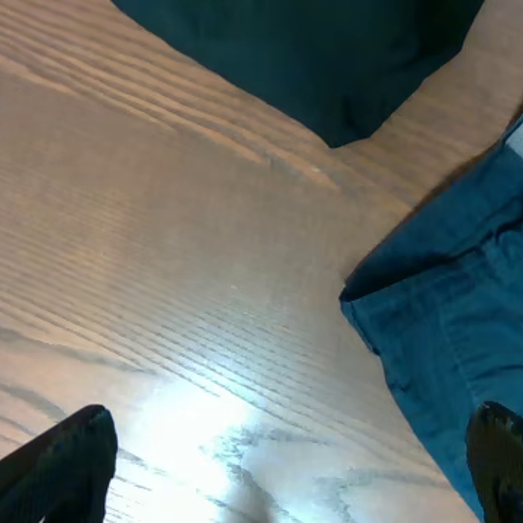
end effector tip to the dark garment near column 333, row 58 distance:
296 mm
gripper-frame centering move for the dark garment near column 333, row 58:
right by 29 mm and up by 55 mm
